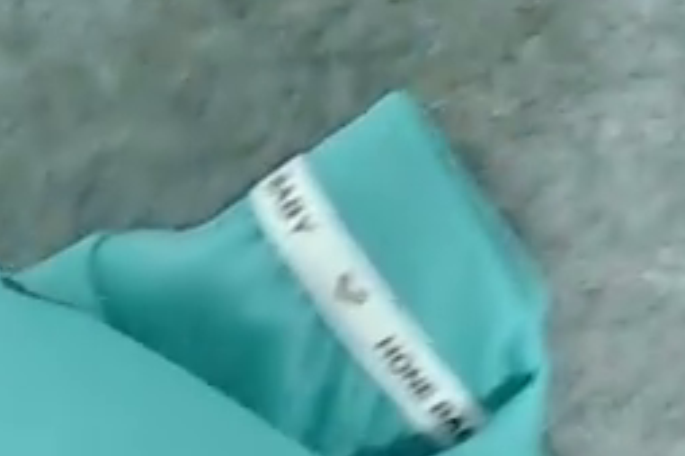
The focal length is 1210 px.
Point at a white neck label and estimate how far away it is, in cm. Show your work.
Location: (319, 249)
Edge pixels: (267, 175), (457, 440)
Apparent size = sqrt((457 - 267)**2 + (440 - 175)**2) = 326 px
Real size ~ 5.1 cm
Distance from the camera = focal length * real size / apparent size = 1210 * 5.1 / 326 = 18.9 cm
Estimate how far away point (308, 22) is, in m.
0.214
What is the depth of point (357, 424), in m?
0.183
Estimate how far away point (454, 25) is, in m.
0.214
